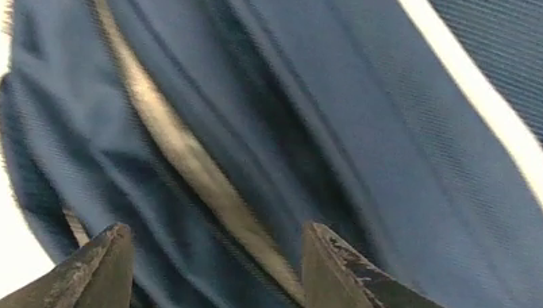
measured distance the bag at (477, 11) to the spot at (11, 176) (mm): 180
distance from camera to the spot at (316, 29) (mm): 183
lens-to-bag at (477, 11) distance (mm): 193
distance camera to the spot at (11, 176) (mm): 223
